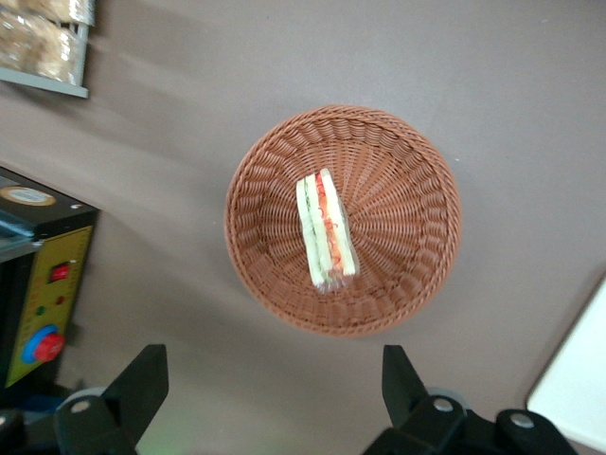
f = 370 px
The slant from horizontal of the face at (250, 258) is 61°.
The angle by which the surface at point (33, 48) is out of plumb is 59°.
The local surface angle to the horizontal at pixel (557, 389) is 1°.
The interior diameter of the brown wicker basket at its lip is 0.273 m.
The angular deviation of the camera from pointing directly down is 14°.
